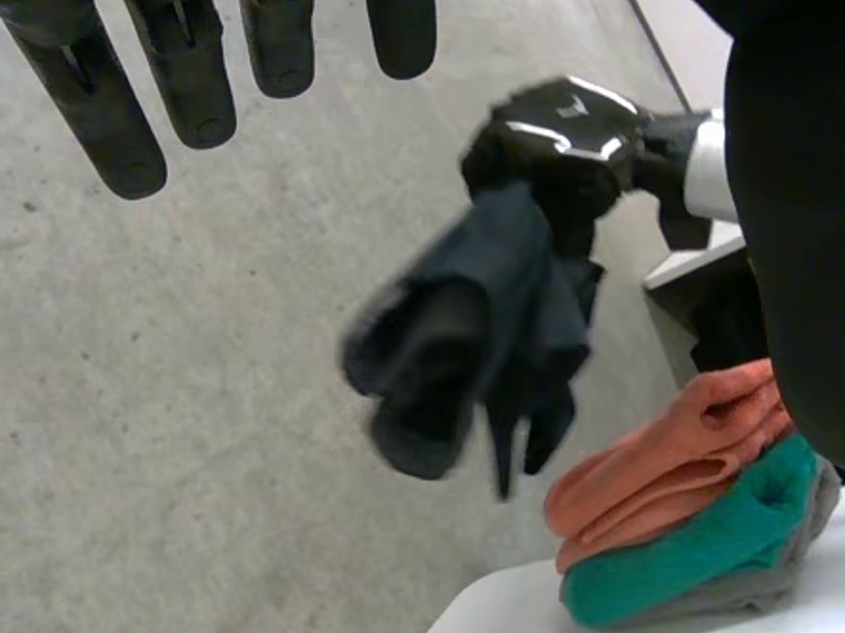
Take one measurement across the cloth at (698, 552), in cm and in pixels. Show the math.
True span ≈ 21.2 cm
Opposite edges: (580, 624), (811, 485)
Apparent span = sqrt((811 - 580)^2 + (624 - 485)^2) = 270 px
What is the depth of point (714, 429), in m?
0.547
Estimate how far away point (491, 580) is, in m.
0.921
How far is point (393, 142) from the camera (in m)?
1.180
